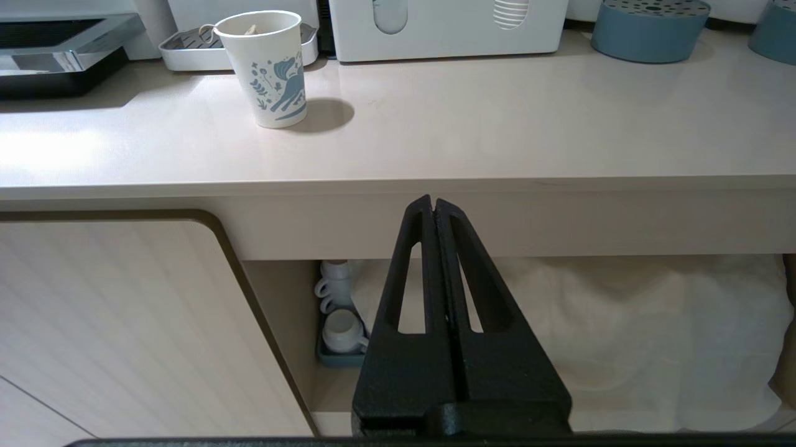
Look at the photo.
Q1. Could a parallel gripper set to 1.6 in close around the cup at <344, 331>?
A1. No.

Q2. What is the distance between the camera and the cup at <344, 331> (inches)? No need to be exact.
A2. 28

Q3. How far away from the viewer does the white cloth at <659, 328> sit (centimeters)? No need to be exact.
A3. 63

